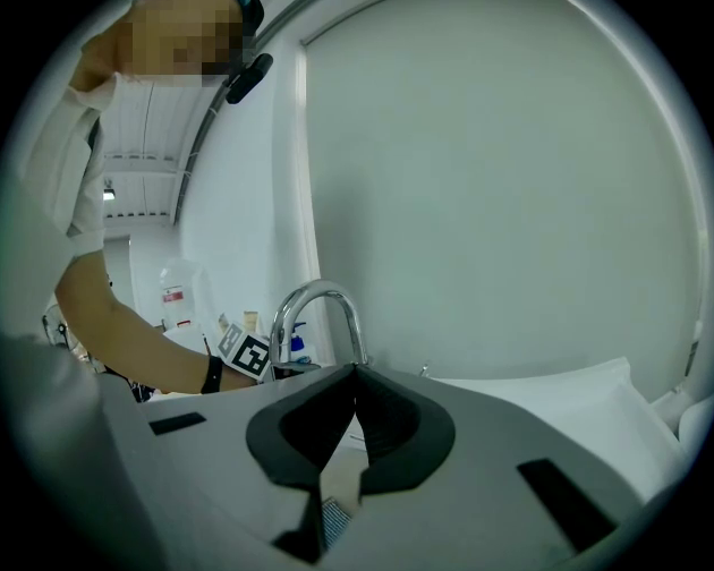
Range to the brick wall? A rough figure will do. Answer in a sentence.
I don't see any brick wall in this image.
